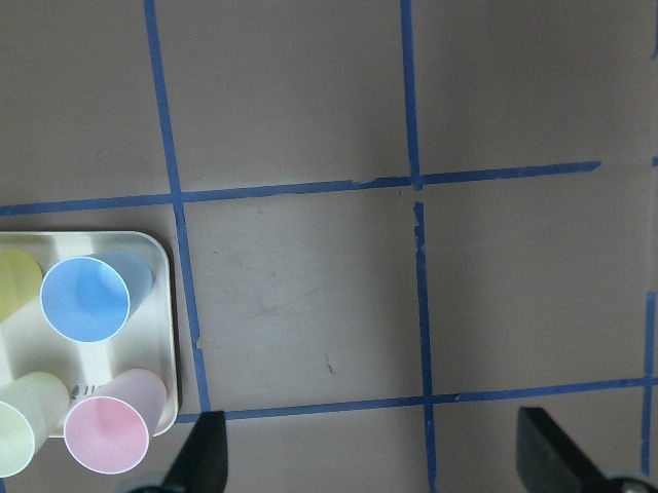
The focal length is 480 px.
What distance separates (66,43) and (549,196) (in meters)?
0.469

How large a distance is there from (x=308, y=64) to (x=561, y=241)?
0.301 m

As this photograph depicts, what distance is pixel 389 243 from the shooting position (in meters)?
0.469

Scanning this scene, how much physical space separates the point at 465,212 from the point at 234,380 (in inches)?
11.39

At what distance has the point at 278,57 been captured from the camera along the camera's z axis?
429 millimetres

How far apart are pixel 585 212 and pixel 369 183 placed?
0.711 ft

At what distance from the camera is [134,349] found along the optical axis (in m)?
0.477

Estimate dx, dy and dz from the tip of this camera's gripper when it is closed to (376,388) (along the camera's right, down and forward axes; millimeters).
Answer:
(34, 92, 340)

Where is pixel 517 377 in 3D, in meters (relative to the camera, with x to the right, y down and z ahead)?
(0.195, 0.140, 0.503)

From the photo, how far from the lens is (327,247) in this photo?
467mm

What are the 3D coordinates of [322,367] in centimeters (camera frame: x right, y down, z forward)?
(-1.2, 12.6, 49.3)

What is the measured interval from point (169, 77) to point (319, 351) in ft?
0.983

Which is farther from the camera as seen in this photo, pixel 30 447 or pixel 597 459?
pixel 597 459

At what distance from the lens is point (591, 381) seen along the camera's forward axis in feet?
1.665

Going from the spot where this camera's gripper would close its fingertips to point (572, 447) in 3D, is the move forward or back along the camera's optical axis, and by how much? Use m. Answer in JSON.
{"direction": "back", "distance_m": 0.040}

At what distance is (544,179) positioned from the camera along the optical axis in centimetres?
46.1

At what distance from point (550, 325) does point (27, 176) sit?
534mm

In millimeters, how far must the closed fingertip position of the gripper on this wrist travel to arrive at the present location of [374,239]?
315

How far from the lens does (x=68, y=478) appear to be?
51.0 centimetres

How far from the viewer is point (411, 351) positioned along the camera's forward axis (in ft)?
1.619

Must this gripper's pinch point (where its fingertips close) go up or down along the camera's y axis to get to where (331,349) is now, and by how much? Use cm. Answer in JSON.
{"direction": "down", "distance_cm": 4.9}

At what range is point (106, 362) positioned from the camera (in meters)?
0.479

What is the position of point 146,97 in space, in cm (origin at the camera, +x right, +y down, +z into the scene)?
(-17.0, -13.5, 43.1)
